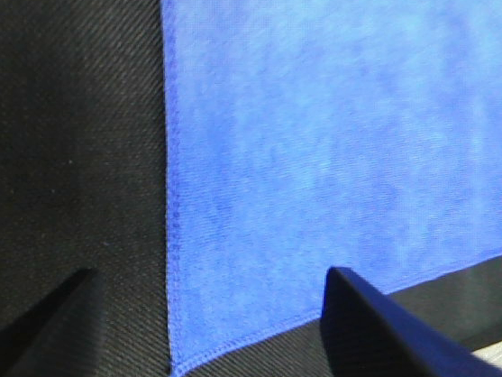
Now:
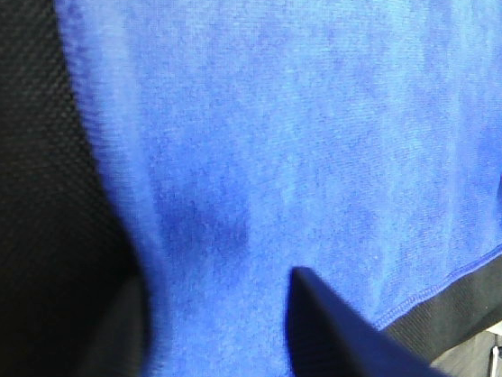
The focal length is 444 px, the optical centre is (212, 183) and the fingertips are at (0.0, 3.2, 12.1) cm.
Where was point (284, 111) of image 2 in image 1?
[319, 104]
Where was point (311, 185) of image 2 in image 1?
[342, 162]
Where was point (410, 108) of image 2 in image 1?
[431, 107]
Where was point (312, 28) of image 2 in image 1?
[341, 45]
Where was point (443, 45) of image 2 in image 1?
[463, 56]
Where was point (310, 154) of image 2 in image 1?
[341, 138]
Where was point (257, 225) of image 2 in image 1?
[298, 187]
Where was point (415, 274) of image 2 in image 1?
[443, 247]
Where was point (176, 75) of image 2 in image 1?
[239, 78]
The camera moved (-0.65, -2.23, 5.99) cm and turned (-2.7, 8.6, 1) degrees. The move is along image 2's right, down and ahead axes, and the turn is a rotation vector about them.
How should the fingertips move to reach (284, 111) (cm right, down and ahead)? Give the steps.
Match in image 1: (319, 104)
Lens distortion: small
Corrected for the turn = (319, 104) rotated by (2.7, -8.6, -1) degrees = (250, 83)
Shift in x = 250 - 284 = -34 px
Pixels from centre = 250 - 212 = 38 px
Depth = (focal length · move right - pixels from centre · move ahead) / shift = (444 · (-0.65) - 38 · 5.99) / (-34) = (-288.6 - 227.62) / (-34) = -516.22 / (-34) = 15.2 cm
Right of the camera = (x - centre x) · depth / focal length = (284 - 212) · 15.2 / 444 = 2.5 cm
Down from the camera = (y - centre y) · depth / focal length = (111 - 183) · 15.2 / 444 = -2.5 cm
From the fingertips = (right, down, depth) - fingertips = (2.5, -2.5, 15.2) - (0.0, 3.2, 12.1) = (2.5, -5.7, 3.1) cm
Between the fingers? no
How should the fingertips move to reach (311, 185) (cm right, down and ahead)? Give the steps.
Match in image 1: (342, 162)
Lens distortion: small
Corrected for the turn = (342, 162) rotated by (2.7, -8.6, -1) degrees = (272, 140)
Shift in y = 140 - 185 = -45 px
Pixels from centre = 140 - 183 = -43 px
Depth = (focal length · move down - pixels from centre · move ahead) / shift = (444 · (-2.23) - (-43) · 5.99) / (-45) = (-990.12 - (-257.57)) / (-45) = -732.55 / (-45) = 16.3 cm
Right of the camera = (x - centre x) · depth / focal length = (311 - 212) · 16.3 / 444 = 3.6 cm
Down from the camera = (y - centre y) · depth / focal length = (185 - 183) · 16.3 / 444 = 0.1 cm
From the fingertips = (right, down, depth) - fingertips = (3.6, 0.1, 16.3) - (0.0, 3.2, 12.1) = (3.6, -3.1, 4.2) cm
Between the fingers? no
